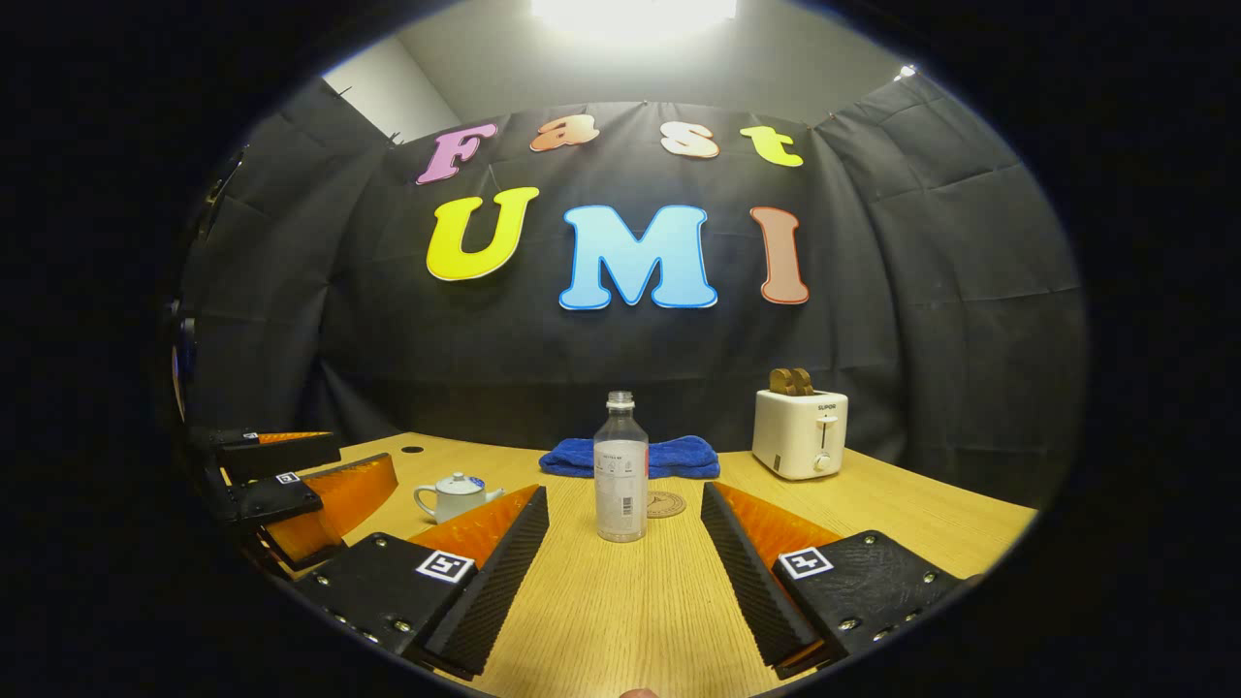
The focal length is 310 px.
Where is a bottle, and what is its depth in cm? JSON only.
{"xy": [622, 444], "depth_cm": 29.3}
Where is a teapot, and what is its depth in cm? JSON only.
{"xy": [459, 491], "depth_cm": 26.2}
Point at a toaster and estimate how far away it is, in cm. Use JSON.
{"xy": [799, 420], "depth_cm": 42.1}
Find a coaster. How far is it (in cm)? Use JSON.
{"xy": [665, 505], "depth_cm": 38.0}
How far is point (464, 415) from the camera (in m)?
0.672
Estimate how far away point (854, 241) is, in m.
0.672
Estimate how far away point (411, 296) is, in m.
0.664
